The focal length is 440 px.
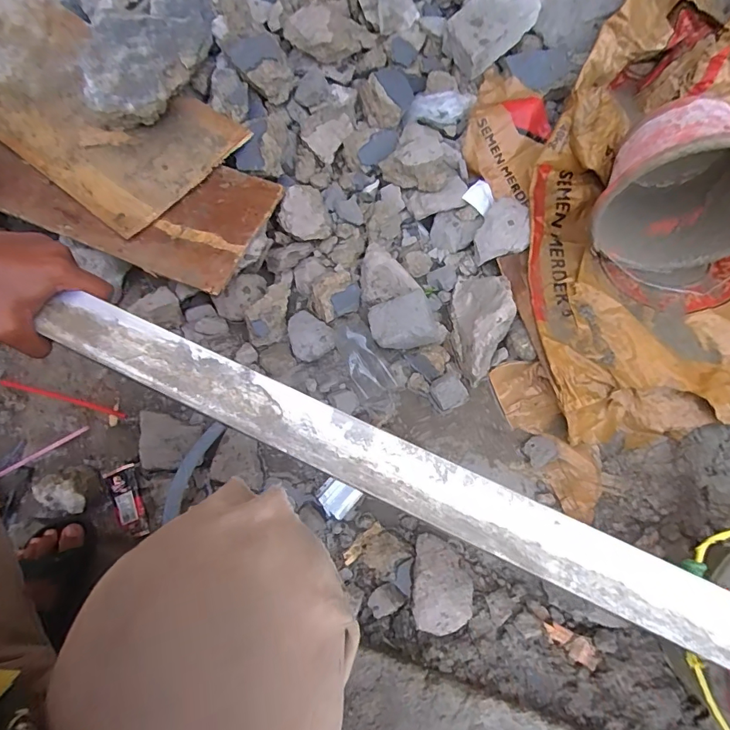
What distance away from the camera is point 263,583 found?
218 mm

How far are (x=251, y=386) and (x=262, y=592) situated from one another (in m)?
0.186

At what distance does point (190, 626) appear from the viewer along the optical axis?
20.4 cm

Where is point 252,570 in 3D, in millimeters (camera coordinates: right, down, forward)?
(-56, 102, 219)

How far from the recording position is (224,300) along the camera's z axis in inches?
29.81

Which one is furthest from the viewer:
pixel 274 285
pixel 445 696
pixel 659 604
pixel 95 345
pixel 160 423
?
pixel 274 285

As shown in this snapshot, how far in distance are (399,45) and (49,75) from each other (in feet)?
2.295

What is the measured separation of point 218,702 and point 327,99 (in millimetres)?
970

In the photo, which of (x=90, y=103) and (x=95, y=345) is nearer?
(x=95, y=345)

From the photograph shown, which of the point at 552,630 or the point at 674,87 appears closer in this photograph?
the point at 552,630

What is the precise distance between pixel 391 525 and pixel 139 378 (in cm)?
42.1

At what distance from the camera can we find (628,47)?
0.816m

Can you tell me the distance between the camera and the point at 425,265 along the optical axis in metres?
0.803

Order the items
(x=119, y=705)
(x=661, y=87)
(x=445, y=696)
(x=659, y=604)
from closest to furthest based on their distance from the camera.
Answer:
1. (x=119, y=705)
2. (x=659, y=604)
3. (x=445, y=696)
4. (x=661, y=87)

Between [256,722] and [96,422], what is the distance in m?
0.673

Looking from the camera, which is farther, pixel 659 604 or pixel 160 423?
pixel 160 423

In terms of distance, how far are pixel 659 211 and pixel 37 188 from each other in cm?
110.8

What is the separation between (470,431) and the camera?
0.701m

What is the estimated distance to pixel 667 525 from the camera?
62.8cm

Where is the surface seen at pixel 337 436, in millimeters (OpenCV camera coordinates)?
(-22, 58, 357)

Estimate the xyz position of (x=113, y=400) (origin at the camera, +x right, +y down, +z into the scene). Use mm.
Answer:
(-429, 61, 752)

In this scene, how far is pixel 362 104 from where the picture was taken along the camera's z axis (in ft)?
2.905

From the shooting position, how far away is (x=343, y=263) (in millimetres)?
792
